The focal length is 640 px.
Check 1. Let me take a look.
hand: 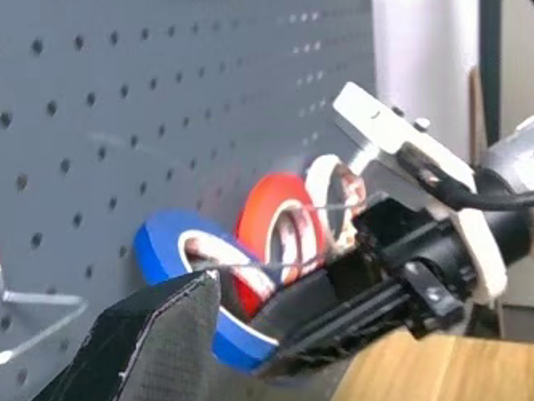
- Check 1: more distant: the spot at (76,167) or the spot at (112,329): The spot at (76,167)
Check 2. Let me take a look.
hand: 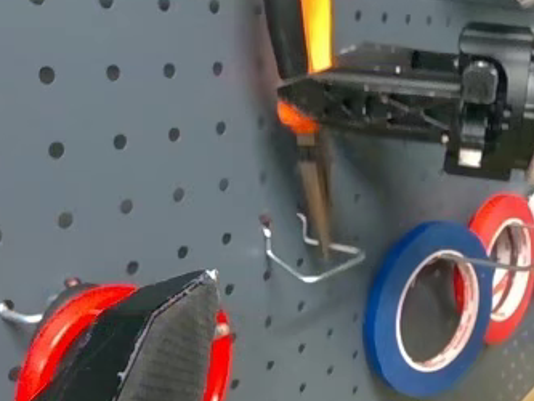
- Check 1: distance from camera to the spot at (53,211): 28.4 cm
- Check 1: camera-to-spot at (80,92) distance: 29.5 cm
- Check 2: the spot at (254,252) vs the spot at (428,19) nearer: The spot at (254,252)
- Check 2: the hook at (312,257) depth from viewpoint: 32.9 cm
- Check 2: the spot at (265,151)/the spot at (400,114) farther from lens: The spot at (265,151)
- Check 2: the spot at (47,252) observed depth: 23.7 cm
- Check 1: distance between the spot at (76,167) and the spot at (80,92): 3.4 cm
